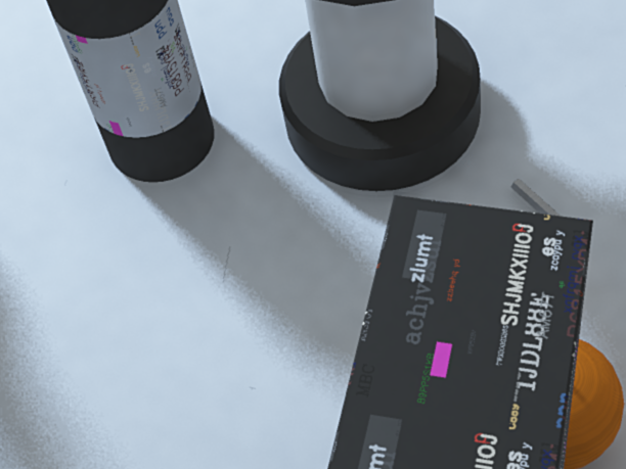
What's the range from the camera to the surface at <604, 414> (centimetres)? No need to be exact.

54 cm.

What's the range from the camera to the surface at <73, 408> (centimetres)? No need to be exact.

62 cm.

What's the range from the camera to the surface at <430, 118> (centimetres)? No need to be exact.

65 cm.

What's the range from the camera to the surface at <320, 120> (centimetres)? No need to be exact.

66 cm.

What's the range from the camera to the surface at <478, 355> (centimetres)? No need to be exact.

32 cm.

